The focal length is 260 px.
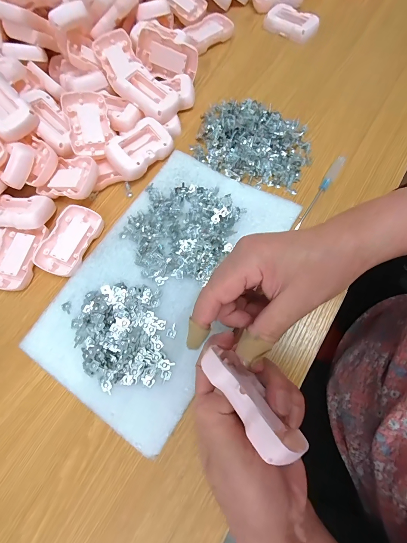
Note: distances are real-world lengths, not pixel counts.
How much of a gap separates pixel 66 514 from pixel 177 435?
0.385ft

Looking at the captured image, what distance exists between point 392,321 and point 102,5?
58.6 cm

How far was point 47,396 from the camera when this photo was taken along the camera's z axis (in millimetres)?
275

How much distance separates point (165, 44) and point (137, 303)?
14.68 inches

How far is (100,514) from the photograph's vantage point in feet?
0.766

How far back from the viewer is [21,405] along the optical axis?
0.272 meters

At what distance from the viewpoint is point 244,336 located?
0.629 ft

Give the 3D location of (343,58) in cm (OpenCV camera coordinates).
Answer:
(24.9, -37.7, 46.6)

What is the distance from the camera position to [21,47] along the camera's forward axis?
0.383m

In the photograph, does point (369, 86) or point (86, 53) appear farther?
point (369, 86)

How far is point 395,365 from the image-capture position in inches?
10.80

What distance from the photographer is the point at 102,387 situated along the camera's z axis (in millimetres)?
259

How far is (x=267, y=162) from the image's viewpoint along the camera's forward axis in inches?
13.51

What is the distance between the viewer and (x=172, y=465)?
0.243 m

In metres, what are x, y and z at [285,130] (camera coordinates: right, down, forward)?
(0.110, -0.188, 0.352)

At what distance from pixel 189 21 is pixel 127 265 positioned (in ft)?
1.522

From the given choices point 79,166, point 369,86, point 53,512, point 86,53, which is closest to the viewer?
point 53,512

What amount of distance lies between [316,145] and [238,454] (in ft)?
1.193

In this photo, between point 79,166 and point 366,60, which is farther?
point 366,60

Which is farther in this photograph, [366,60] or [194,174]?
[366,60]

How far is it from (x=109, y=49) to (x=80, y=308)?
381mm

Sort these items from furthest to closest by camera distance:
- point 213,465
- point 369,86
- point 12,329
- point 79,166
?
point 369,86, point 79,166, point 12,329, point 213,465

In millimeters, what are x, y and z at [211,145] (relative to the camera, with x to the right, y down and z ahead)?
(11, -175, 365)
